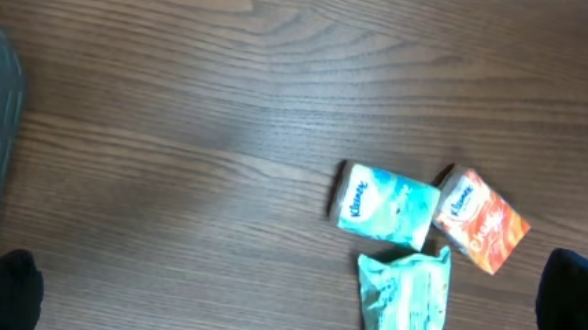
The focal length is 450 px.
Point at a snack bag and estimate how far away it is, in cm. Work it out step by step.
Location: (403, 285)
Endpoints: (363, 307), (446, 306)
Apparent size = sqrt((446 - 363)^2 + (307 - 306)^2) = 83 px
Actual size ≈ 6.8 cm
Depth = focal length * actual size / apparent size = 450 * 6.8 / 83 = 36.9 cm
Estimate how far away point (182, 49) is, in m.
0.35
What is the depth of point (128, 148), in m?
0.34
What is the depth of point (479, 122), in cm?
38.6
